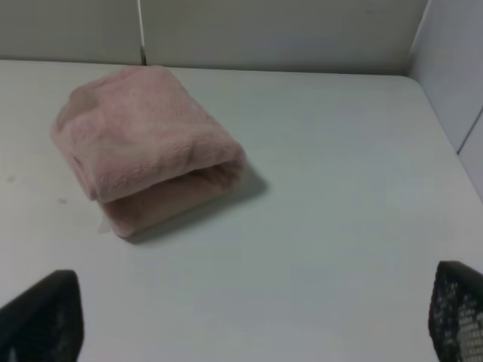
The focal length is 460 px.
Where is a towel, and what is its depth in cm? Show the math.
Position in the image: (143, 142)
Endpoints: (79, 184), (203, 108)
Size in pixels = √((203 − 79)² + (184 − 108)²) = 145 px
Physical size ≈ 15.2 cm
Depth = focal length × physical size / size in pixels = 460 × 15.2 / 145 = 48.2 cm
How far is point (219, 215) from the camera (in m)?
0.487
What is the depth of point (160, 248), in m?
0.452
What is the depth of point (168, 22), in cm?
66.5
